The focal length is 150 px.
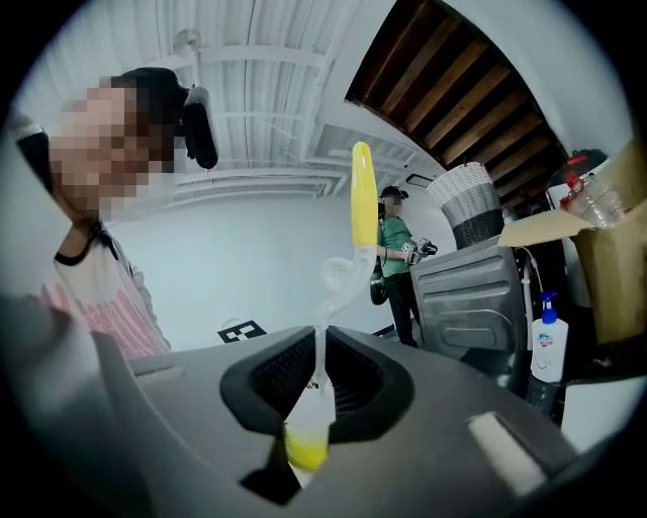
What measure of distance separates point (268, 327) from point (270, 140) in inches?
86.16

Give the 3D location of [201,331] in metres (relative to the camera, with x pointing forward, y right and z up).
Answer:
(1.381, -1.418, -0.909)

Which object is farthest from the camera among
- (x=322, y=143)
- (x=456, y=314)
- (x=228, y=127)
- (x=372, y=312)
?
(x=372, y=312)

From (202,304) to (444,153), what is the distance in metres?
3.256

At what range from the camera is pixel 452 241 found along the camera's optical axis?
8.520 feet

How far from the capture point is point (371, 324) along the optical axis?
201.7 cm

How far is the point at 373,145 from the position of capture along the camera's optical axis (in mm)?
1801

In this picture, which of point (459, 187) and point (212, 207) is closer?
point (459, 187)

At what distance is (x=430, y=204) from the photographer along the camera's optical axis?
276.8 cm

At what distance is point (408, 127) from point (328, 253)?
5.854ft

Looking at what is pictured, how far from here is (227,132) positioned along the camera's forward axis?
1.214 m

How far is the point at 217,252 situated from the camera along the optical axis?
5.453 feet

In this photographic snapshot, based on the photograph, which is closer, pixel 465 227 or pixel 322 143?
pixel 465 227

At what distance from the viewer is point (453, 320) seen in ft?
1.776

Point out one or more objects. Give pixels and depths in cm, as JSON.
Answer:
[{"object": "brush", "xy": [321, 375], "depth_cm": 9.9}]

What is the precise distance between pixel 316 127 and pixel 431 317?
1866 millimetres

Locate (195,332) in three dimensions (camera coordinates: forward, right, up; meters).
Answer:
(1.353, -1.495, -0.925)

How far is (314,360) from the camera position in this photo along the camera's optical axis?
0.325ft
